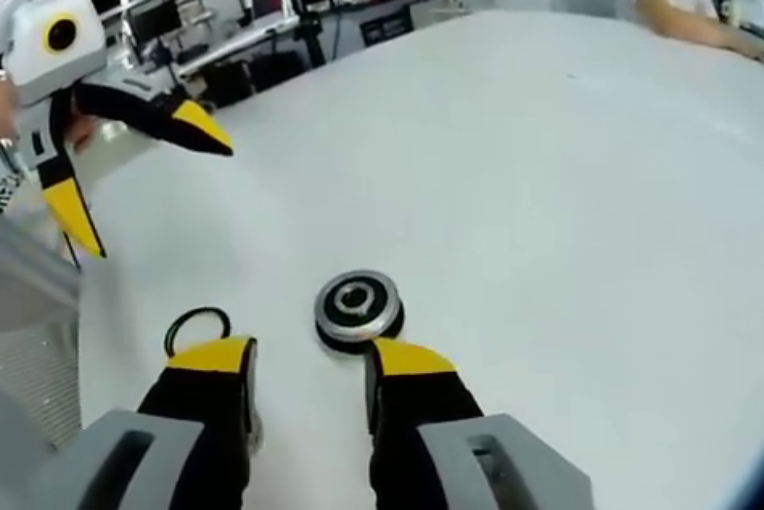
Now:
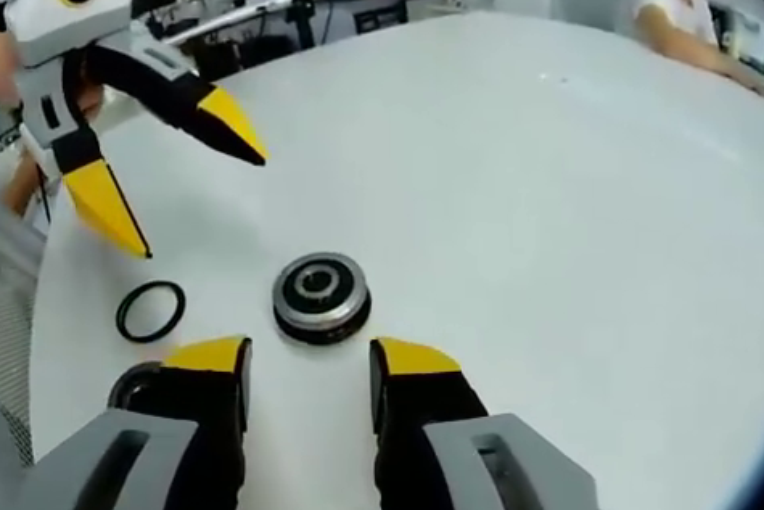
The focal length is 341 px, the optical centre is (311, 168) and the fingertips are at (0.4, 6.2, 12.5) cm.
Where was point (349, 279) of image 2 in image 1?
[383, 293]
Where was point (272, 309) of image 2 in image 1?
[314, 325]
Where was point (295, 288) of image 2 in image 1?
[335, 305]
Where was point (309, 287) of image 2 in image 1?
[348, 303]
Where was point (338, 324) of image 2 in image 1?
[375, 335]
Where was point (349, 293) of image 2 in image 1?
[384, 306]
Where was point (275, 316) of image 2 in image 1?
[318, 330]
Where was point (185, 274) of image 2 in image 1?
[226, 299]
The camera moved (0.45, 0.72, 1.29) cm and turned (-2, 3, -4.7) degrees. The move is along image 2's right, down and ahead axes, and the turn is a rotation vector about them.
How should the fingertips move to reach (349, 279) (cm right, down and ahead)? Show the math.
Same point in image 1: (383, 293)
Lens distortion: small
Corrected for the turn = (383, 293) rotated by (2, -3, 4.7) degrees = (354, 283)
Shift in x = 354 - 349 = 5 px, too small to triangulate
Estimated depth ≈ 13.9 cm
Right of the camera ≈ 1.6 cm
Down from the camera ≈ 4.7 cm
Offset = (right, down, depth) - fingertips = (1.6, 4.7, 13.9) - (0.4, 6.2, 12.5) = (1.2, -1.5, 1.4) cm
Between the fingers? maybe
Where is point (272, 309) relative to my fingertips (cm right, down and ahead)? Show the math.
Same point in image 1: (314, 325)
Lens distortion: too large to triangulate
Estimated depth ≈ 15.6 cm
Right of the camera ≈ -1.9 cm
Down from the camera ≈ 6.9 cm
Offset = (right, down, depth) - fingertips = (-1.9, 6.9, 15.6) - (0.4, 6.2, 12.5) = (-2.3, 0.7, 3.1) cm
Between the fingers? no
